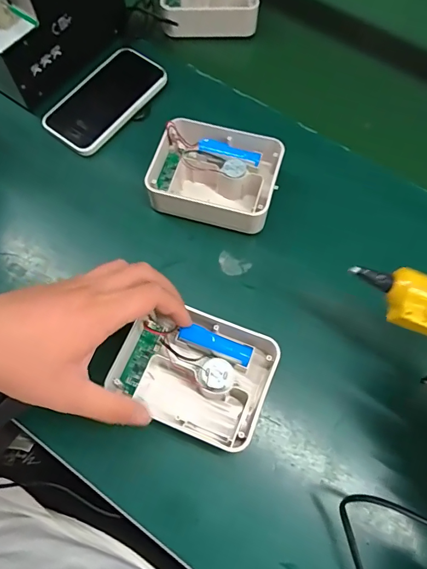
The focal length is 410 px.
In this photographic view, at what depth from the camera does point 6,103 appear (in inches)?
19.44

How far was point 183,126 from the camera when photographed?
0.437 metres

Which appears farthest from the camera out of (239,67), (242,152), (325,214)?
(239,67)

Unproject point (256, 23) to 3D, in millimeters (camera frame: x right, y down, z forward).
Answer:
(58, -354, 559)

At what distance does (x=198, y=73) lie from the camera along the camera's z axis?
20.60 inches

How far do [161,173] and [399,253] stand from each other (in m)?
0.285

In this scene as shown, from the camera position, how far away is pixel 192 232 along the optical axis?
0.442 meters

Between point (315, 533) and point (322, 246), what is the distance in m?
0.296

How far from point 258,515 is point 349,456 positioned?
0.094m

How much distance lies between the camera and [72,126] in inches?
21.90

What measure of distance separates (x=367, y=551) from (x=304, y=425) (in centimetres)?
10.8

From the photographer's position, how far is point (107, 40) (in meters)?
0.528

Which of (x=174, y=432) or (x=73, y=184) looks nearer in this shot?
(x=174, y=432)

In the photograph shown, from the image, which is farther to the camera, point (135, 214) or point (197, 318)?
point (135, 214)

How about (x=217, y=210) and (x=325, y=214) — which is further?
(x=325, y=214)

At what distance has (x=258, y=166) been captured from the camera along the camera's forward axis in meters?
0.443

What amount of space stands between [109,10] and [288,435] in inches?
20.61

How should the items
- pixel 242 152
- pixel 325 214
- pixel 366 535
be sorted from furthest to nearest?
1. pixel 325 214
2. pixel 242 152
3. pixel 366 535

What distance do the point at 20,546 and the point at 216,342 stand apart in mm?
280

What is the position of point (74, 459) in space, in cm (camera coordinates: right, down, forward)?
(-11.6, 14.6, 34.3)

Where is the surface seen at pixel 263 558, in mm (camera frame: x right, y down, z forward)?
(40, 224, 336)

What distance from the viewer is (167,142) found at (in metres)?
0.444

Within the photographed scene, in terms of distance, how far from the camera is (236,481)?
0.357 m
